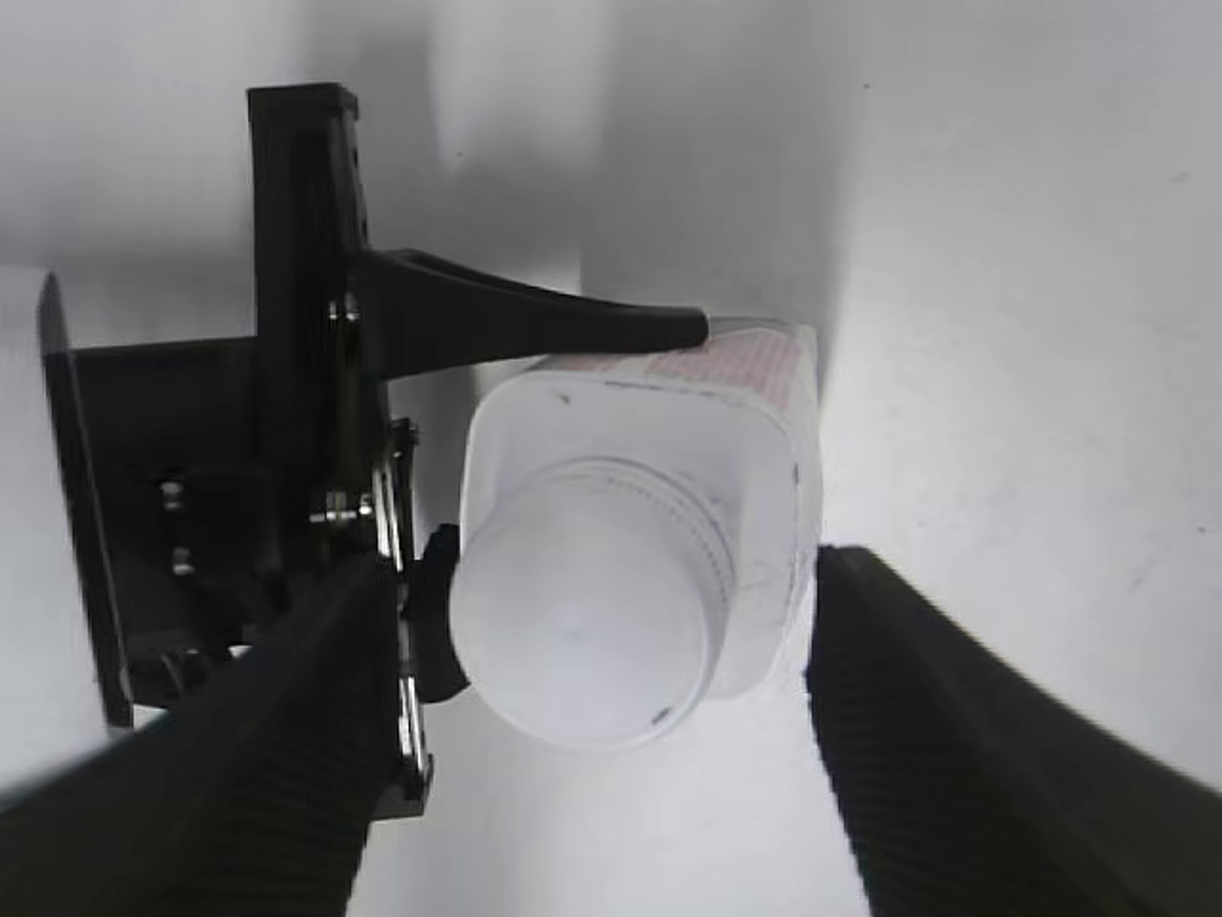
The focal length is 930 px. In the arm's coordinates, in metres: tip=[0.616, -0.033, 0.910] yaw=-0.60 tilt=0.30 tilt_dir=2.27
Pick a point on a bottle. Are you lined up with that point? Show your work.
Bottle: at (642, 491)
Spot straight below the gripper: (618, 596)
Offset right in the image ≈ -0.001 m
Offset up in the image ≈ 0.009 m
Image right, in the arm's axes = (cos(yaw), sin(yaw)) = (cos(-0.60), sin(-0.60)) = (0.825, -0.565)
Image up, in the arm's axes = (-sin(yaw), cos(yaw)) = (0.565, 0.825)
Move = offset right × image right + offset up × image up = -0.001 × (0.825, -0.565) + 0.009 × (0.565, 0.825) = (0.004, 0.008) m
Goal = tip + move = (0.616, -0.033) + (0.004, 0.008) = (0.620, -0.025) m
Length of the move = √(0.004² + 0.008²) = 0.009 m
Lined up (within 0.02 m)? 0.009 < 0.02, so yes
